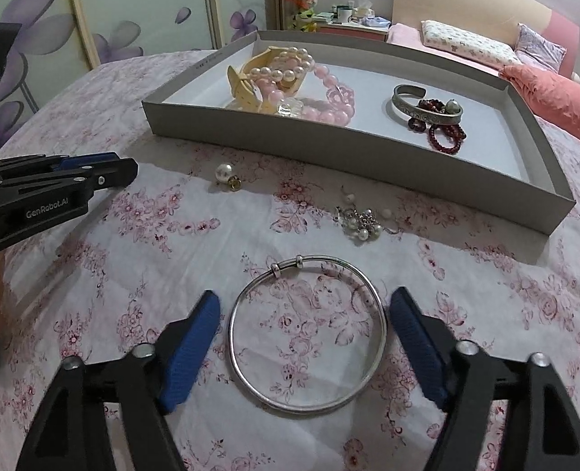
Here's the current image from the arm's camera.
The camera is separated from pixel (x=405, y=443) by 8 centimetres.
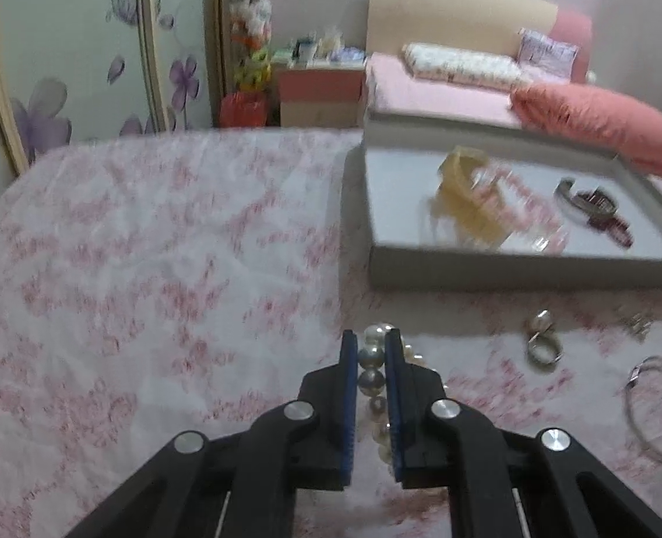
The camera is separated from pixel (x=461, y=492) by 5 centimetres.
